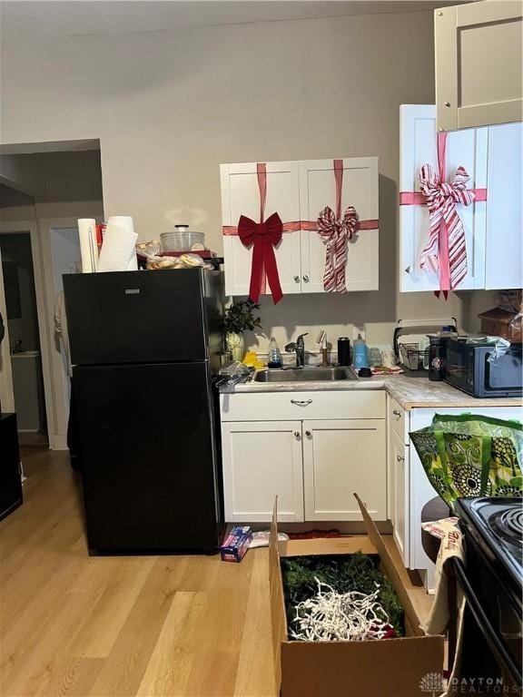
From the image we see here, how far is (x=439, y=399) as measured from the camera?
2260 millimetres

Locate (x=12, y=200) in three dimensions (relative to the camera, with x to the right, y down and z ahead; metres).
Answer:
(-2.18, -1.30, 4.49)

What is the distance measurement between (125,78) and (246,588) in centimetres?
298

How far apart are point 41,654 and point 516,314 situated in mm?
2596

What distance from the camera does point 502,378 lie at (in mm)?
2238

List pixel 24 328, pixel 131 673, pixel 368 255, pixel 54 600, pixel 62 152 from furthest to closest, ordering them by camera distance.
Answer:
pixel 24 328 > pixel 62 152 > pixel 368 255 > pixel 54 600 > pixel 131 673

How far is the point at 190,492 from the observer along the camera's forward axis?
2646mm

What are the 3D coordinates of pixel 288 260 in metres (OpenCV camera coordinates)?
(0.15, -0.49, 2.89)

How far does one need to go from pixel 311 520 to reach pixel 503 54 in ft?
7.50

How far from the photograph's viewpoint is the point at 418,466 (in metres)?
2.27

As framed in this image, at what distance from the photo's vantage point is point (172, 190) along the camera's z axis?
3201 millimetres

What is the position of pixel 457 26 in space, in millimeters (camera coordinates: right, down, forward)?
(457, -751, 1197)

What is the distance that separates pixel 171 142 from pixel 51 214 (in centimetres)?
177

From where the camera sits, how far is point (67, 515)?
3.29 meters

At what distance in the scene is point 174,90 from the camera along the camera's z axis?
3.13 m

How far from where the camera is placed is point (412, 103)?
3.03m

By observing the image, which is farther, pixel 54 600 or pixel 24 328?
pixel 24 328

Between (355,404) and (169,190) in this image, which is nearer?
(355,404)

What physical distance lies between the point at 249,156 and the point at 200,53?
0.67 meters

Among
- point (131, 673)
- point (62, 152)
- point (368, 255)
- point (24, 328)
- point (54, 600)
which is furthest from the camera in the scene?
point (24, 328)

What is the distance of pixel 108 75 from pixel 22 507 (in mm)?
2837

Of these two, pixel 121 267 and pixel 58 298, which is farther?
pixel 58 298

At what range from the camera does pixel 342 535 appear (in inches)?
111
